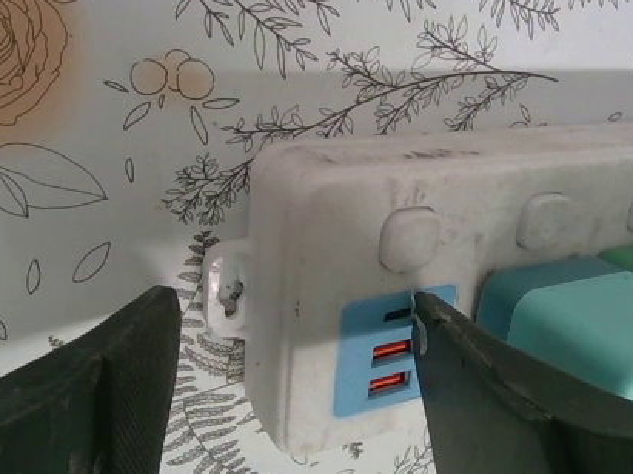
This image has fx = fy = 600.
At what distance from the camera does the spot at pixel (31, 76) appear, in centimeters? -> 12.2 centimeters
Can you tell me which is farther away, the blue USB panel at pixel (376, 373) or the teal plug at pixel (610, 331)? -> the blue USB panel
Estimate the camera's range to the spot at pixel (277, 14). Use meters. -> 0.140 meters
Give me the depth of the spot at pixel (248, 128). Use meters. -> 0.147 meters
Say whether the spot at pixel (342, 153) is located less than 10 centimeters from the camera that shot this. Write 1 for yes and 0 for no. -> 0
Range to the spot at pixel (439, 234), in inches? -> 5.7 inches
